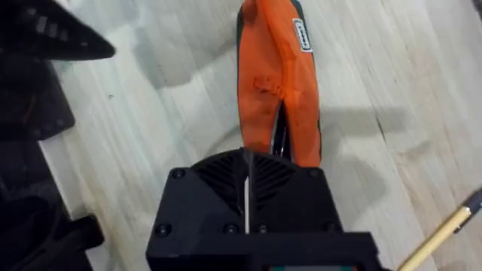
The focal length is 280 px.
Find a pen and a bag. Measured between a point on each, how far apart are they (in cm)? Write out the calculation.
Pen: at (444, 235), depth ≈ 32.1 cm
Bag: at (275, 75), depth ≈ 27.1 cm
Gap across the image ≈ 26.9 cm
Depth gap = 32.1 - 27.1 = 5.0 cm
Total distance = √(gap across the image² + depth gap²) = √(26.9² + 5.0²) = 27.4 cm
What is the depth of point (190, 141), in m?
0.37
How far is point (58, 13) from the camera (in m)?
0.19
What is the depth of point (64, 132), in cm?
40.3
